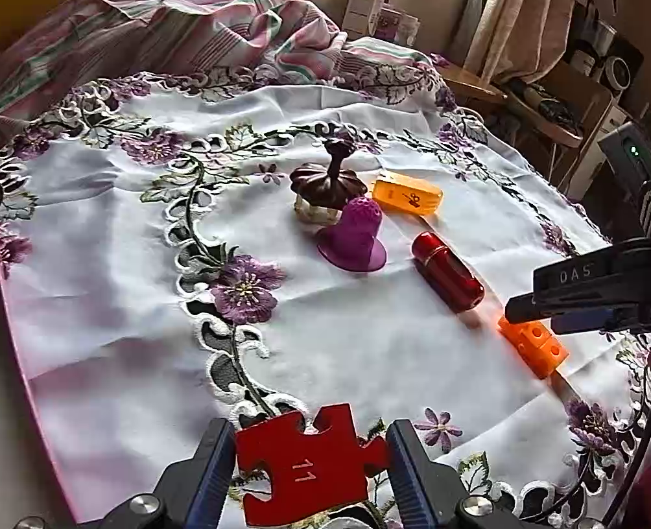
Looking through the camera, the point at (310, 444) is about 4.0 in away.
Comparing how far the point at (565, 253) and the point at (193, 528) are from the camera, the nearer is the point at (193, 528).
The point at (439, 486) lies at a distance from the point at (310, 444) of about 1.5 in.
From the lens, the point at (619, 236) is about 74.7 in away.
Comparing the point at (565, 135) with the point at (439, 486), the object at greater depth is the point at (565, 135).
In this image, the depth of the point at (437, 240) is roughly 12.4 in.
distance from the point at (565, 135) to the point at (437, 240) is roughly 60.5 in
